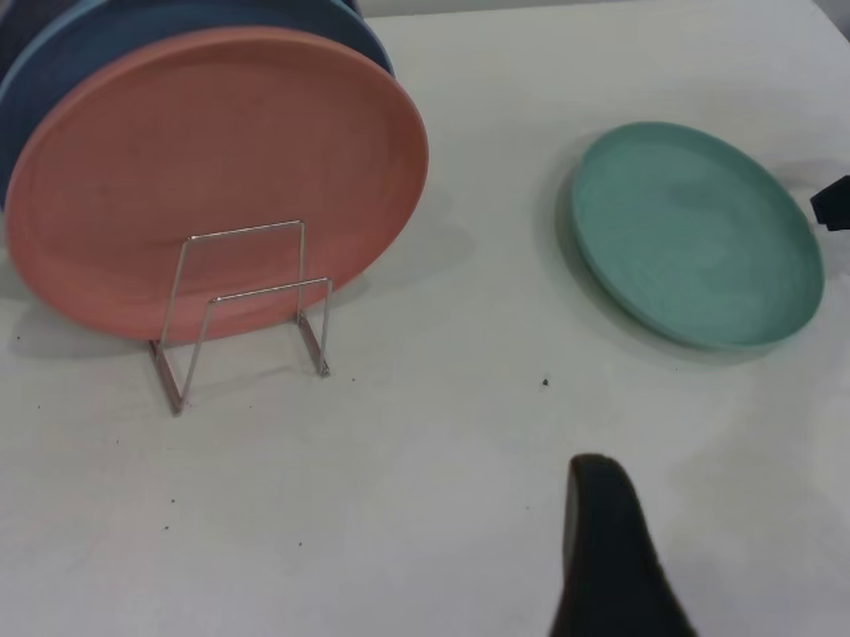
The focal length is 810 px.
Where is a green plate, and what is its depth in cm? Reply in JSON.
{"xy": [691, 232], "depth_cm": 60.6}
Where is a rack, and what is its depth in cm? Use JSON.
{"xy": [270, 289], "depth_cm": 46.0}
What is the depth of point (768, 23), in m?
0.787
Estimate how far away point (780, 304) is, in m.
0.583
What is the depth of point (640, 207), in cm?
60.6
